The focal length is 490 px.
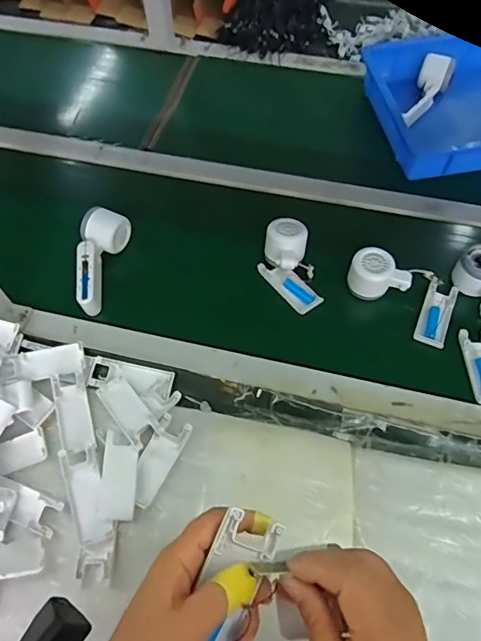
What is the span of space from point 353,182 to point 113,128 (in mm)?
562

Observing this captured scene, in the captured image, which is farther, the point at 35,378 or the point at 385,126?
the point at 385,126

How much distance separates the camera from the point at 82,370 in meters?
0.619

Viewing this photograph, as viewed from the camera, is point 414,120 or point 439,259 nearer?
point 439,259

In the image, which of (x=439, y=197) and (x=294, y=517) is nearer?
(x=294, y=517)

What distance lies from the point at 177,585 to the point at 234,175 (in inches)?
25.96

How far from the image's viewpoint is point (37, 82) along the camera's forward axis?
41.72 inches

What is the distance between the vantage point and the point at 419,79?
2.896 feet

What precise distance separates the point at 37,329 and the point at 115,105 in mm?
618

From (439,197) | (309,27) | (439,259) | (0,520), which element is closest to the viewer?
(0,520)

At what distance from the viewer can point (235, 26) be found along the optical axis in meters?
1.009

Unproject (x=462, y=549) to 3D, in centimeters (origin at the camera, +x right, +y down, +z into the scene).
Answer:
(24.0, 24.8, 52.6)

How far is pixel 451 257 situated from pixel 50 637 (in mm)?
659

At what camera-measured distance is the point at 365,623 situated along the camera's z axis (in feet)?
0.859

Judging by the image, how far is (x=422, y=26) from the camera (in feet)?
3.077

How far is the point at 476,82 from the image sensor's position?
2.972 ft

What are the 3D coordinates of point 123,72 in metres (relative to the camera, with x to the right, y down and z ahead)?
(-0.249, -0.531, 1.039)

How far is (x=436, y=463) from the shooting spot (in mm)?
565

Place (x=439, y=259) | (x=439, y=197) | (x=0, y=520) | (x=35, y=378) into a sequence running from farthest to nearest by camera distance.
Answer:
(x=439, y=197)
(x=439, y=259)
(x=35, y=378)
(x=0, y=520)

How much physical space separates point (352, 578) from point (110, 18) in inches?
47.03

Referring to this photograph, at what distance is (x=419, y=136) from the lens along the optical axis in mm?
856

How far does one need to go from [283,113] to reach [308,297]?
420 millimetres

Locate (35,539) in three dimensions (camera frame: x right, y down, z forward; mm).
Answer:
(-224, 238, 529)
